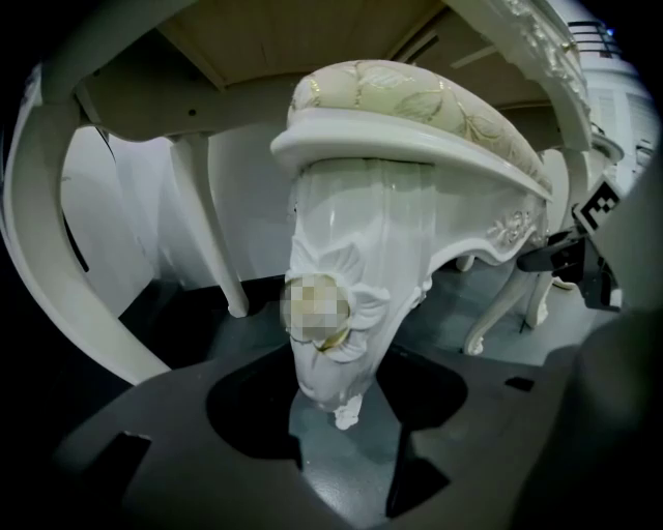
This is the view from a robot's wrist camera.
ok so the point at (242, 219) and the point at (248, 299), which one is further away from the camera in this shot
Answer:
The point at (248, 299) is farther.
please estimate depth for the point at (254, 204)
Answer:
The point at (254, 204) sits about 15.1 inches away.
In this picture, how far from the camera is the point at (258, 329)?
Answer:
Estimated at 17.5 inches.
At what distance from the camera does the point at (250, 160) appear?
Answer:
It's about 12.5 inches away.
